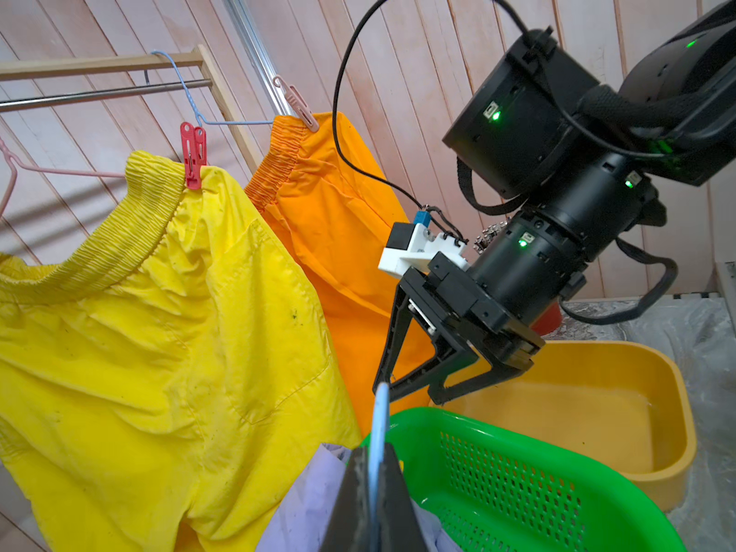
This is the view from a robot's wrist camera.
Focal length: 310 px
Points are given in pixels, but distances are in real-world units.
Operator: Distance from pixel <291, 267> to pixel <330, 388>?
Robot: About 13.6 cm.
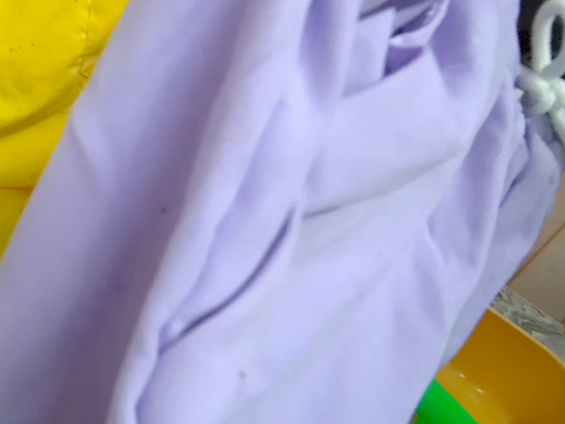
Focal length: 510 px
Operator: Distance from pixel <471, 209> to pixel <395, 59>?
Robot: About 6.2 cm.
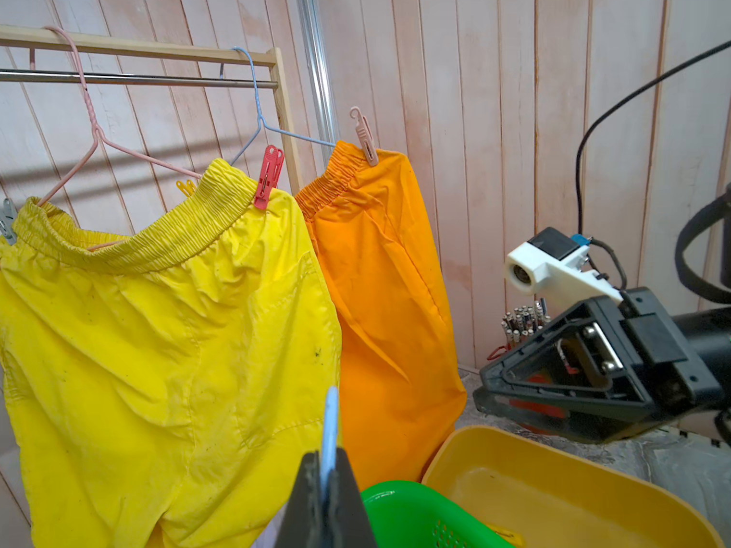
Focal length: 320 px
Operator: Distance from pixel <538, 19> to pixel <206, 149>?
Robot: About 59.2 cm.
